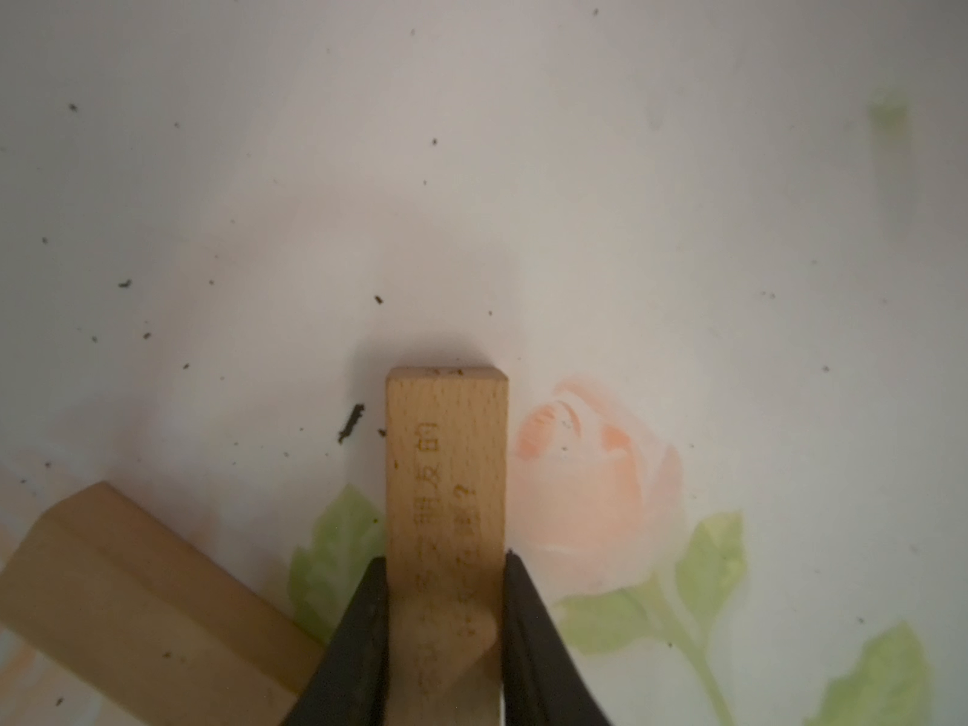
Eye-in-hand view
Aiming the tool tip at the pale wood block at (448, 452) without moving forward requires 0.0 cm left and 3.6 cm up.
